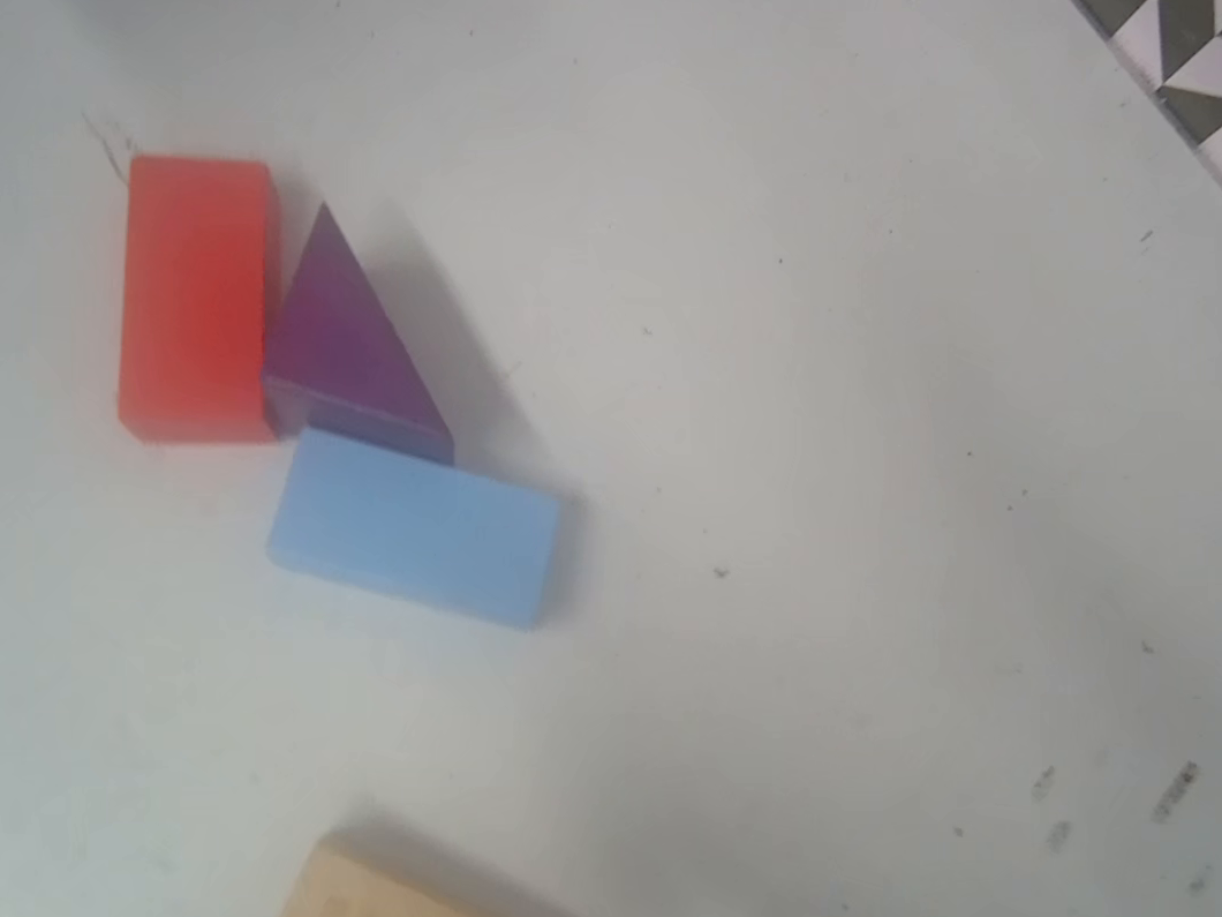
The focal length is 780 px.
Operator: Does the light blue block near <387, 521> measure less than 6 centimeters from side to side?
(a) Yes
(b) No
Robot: a
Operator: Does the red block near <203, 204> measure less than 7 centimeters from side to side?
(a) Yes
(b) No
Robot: a
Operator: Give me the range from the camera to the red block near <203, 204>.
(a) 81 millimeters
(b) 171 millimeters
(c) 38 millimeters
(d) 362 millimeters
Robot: b
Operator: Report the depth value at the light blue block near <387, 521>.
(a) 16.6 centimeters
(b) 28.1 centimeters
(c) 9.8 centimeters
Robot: a
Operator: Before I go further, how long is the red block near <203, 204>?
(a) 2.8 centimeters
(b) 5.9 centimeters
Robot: b
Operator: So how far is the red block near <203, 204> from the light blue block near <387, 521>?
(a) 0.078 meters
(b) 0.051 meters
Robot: a
